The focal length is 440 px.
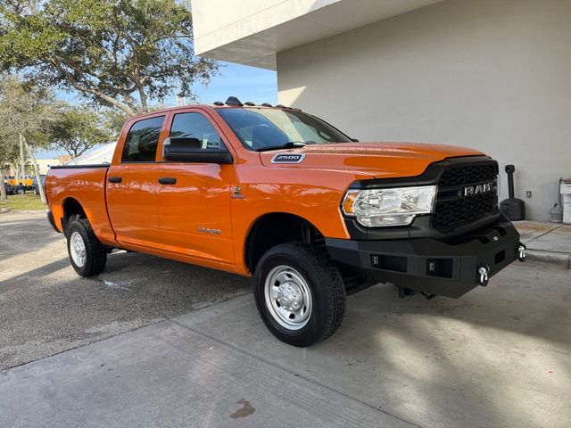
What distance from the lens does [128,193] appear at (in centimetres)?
503

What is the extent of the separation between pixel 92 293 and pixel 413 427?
13.5 ft

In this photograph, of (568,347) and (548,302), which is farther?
(548,302)

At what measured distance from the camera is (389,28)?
31.6 ft

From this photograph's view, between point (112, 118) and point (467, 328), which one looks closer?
point (467, 328)

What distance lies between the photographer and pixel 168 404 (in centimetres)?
283

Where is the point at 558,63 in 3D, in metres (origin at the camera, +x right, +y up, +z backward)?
(4.79, 2.63, -7.79)

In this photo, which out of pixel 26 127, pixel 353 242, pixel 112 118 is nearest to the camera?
pixel 353 242

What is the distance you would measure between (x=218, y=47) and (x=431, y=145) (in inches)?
367

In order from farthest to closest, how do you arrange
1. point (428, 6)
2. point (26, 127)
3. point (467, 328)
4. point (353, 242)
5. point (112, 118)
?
1. point (112, 118)
2. point (26, 127)
3. point (428, 6)
4. point (467, 328)
5. point (353, 242)

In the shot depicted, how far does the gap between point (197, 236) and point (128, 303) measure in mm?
1315

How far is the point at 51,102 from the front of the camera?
87.2ft

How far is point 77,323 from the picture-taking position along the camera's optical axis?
4.30 m

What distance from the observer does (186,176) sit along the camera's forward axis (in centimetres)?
428

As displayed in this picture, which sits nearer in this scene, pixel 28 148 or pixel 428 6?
pixel 428 6

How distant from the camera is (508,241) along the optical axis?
11.6 feet

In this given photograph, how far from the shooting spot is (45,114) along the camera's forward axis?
998 inches

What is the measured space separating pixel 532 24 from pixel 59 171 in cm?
830

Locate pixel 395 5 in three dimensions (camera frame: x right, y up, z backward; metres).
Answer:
(2.20, 4.16, -8.88)

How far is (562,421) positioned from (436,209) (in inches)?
56.0

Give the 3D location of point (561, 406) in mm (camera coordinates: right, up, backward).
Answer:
(1656, -1153, -2666)

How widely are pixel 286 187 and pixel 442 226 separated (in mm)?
1170

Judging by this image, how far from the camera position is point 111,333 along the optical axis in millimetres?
4023
